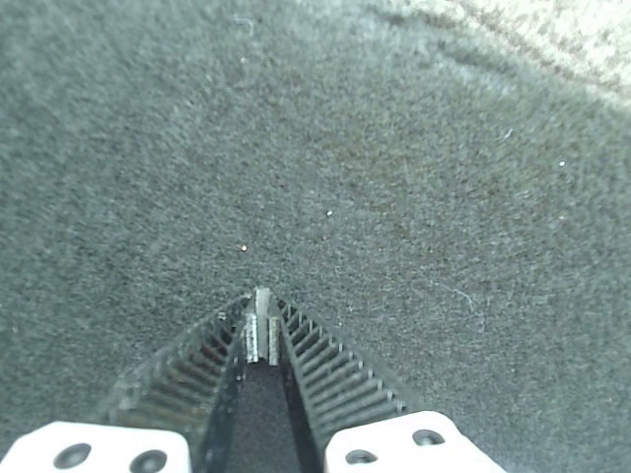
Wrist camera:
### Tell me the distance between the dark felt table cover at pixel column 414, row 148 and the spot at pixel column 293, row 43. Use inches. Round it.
I get 2in.

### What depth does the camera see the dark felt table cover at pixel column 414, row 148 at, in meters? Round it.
Roughly 0.15m.

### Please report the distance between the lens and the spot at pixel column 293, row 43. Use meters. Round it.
About 0.14m from the camera.

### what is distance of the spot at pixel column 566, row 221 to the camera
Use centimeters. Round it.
Around 16cm.

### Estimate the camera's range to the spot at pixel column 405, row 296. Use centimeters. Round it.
That's 16cm.

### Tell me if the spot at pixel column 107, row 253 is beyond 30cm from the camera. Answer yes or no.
no

